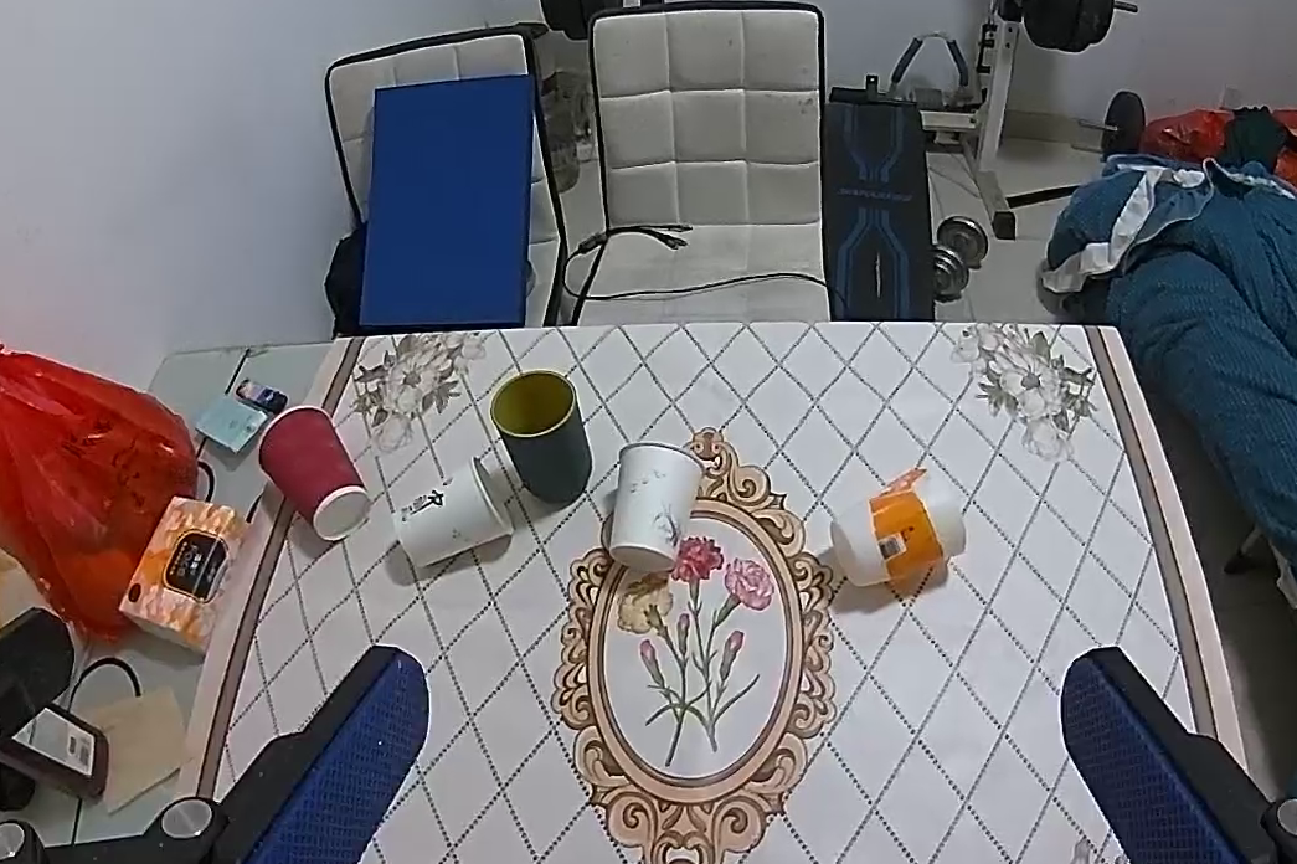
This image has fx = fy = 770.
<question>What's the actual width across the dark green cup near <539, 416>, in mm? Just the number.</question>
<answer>67</answer>
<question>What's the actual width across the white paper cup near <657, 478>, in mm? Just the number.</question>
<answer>64</answer>
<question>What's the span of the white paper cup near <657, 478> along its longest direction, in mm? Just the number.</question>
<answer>104</answer>
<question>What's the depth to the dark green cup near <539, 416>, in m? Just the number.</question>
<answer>0.635</answer>
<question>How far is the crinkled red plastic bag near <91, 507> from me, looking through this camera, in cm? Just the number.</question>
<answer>54.0</answer>
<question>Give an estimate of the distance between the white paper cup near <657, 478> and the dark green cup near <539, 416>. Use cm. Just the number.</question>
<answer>11.9</answer>
